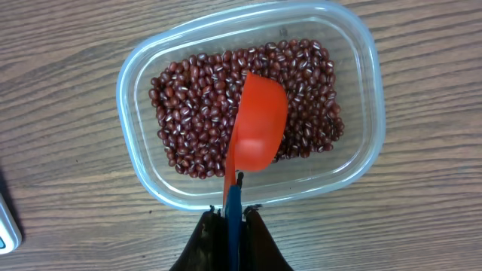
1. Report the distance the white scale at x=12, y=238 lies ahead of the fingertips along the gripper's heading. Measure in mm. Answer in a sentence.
For the fingertips to be even with the white scale at x=12, y=238, the arm must advance 105 mm.
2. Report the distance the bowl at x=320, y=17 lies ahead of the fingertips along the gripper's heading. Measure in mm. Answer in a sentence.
Along the gripper's pointing direction, the bowl at x=320, y=17 lies ahead of the fingertips by 90 mm.
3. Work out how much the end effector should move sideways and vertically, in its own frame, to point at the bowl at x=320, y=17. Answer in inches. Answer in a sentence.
The in-plane displacement from the gripper axis to the bowl at x=320, y=17 amounts to 1.9 in to the right and 2.9 in up.
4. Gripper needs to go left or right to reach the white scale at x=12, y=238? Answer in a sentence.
With the gripper as reference, the white scale at x=12, y=238 sits to the left.
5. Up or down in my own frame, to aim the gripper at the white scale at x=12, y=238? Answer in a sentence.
For pointing at the white scale at x=12, y=238, the required vertical shift in the tool frame is down.
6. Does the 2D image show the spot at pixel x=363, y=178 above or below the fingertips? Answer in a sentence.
The spot at pixel x=363, y=178 appears above the fingertips in the 2D image.
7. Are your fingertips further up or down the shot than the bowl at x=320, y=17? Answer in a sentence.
The fingertips are further down in the shot.
